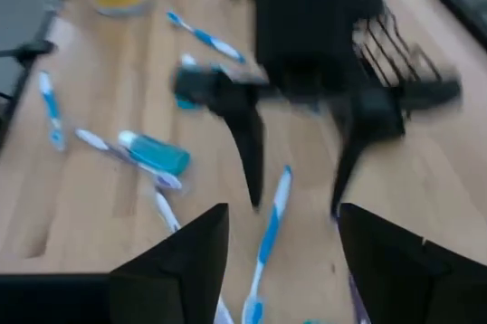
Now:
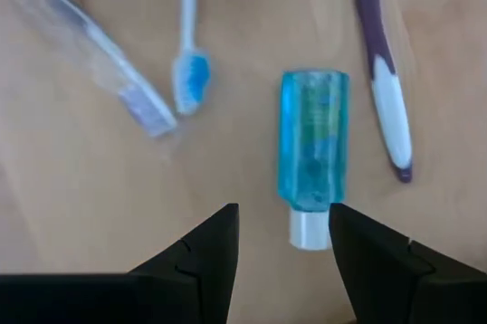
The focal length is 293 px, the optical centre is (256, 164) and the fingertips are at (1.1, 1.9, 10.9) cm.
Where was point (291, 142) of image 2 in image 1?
out of view
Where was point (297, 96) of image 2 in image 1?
out of view
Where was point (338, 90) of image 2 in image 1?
out of view
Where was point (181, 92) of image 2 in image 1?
[245, 323]
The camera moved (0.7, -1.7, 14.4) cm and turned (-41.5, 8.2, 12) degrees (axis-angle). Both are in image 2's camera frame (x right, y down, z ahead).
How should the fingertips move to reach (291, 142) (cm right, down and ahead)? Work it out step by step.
Same point in image 1: out of view, so can't triangulate
Depth ≈ 14.4 cm
Right of the camera = (x − centre x) × depth / focal length = (291 − 256) × 14.4 / 293 = 1.7 cm
Down from the camera = (y − centre y) × depth / focal length = (142 − 164) × 14.4 / 293 = -1.1 cm
Offset = (right, down, depth) − fingertips = (1.7, -1.1, 14.4) − (1.1, 1.9, 10.9) = (0.6, -3.0, 3.5) cm
Between the fingers? no
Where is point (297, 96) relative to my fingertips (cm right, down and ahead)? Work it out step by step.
Same point in image 1: out of view, so can't triangulate
Depth ≈ 14.2 cm
Right of the camera = (x − centre x) × depth / focal length = (297 − 256) × 14.2 / 293 = 2.0 cm
Down from the camera = (y − centre y) × depth / focal length = (96 − 164) × 14.2 / 293 = -3.3 cm
Offset = (right, down, depth) − fingertips = (2.0, -3.3, 14.2) − (1.1, 1.9, 10.9) = (0.9, -5.2, 3.3) cm
Between the fingers? no
